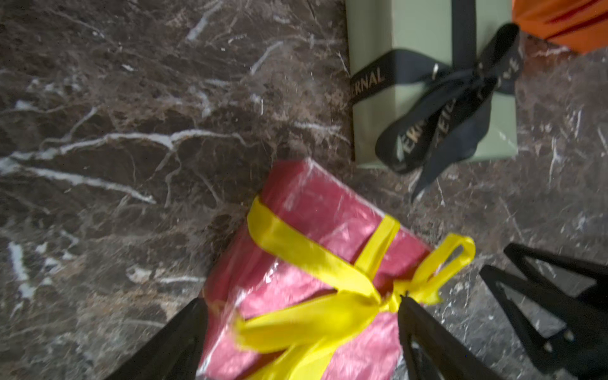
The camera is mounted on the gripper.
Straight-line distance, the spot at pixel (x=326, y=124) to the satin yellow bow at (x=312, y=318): 15.7 centimetres.
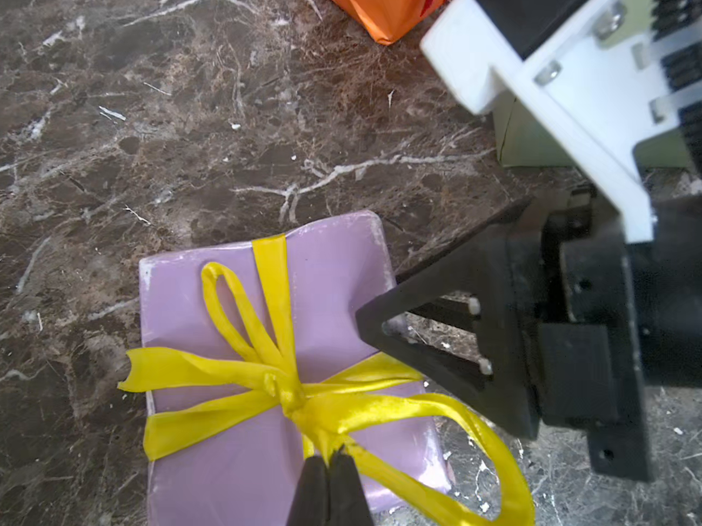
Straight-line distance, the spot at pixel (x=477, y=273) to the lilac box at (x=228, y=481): 12.8 centimetres.
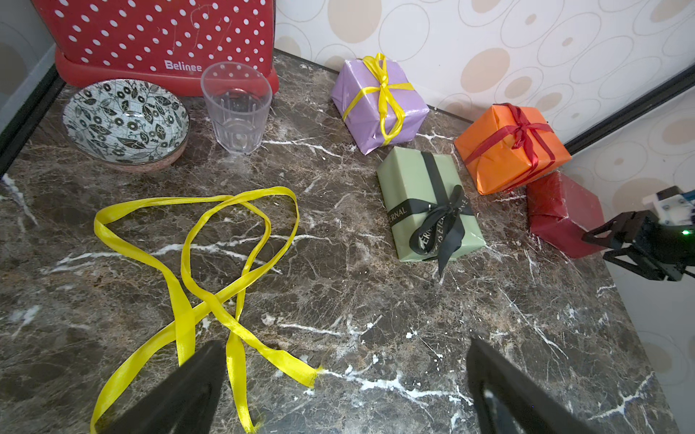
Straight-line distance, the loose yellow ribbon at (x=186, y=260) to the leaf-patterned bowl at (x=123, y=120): 19.3 centimetres.
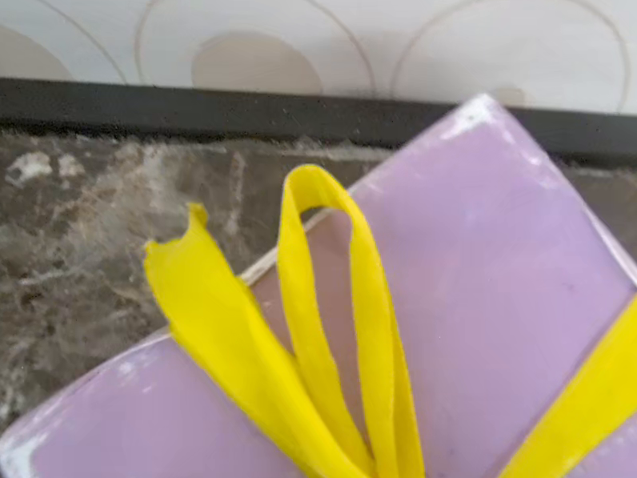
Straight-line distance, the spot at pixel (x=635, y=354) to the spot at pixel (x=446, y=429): 4.1 centimetres.
